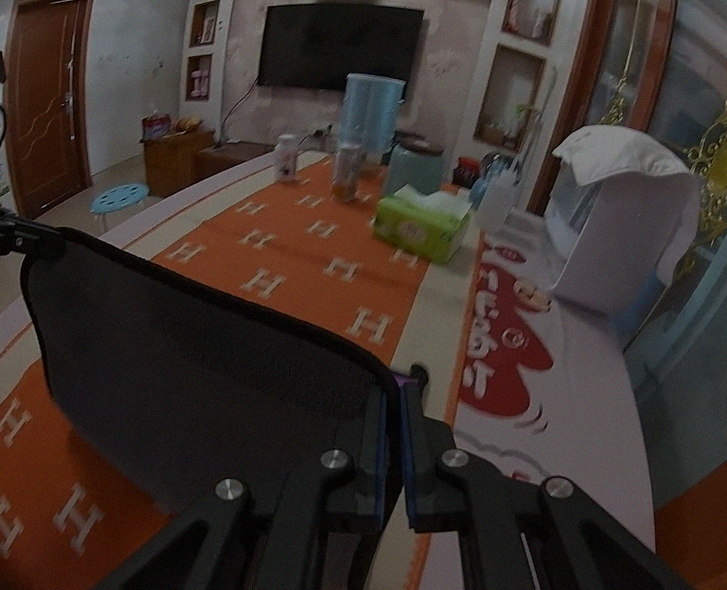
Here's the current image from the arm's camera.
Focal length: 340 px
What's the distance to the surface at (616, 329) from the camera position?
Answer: 0.460 metres
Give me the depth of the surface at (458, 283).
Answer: 0.481 metres
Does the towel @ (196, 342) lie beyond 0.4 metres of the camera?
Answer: no
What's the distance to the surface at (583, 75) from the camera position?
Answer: 0.962 metres
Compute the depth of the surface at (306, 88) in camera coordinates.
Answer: 2.002 metres
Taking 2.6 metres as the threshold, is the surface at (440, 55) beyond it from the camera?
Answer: no
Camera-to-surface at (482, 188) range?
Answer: 0.699 metres
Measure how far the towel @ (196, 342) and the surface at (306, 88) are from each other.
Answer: 2.364 metres
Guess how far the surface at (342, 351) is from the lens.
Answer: 0.130 metres
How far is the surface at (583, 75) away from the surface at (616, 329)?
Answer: 1.196 metres
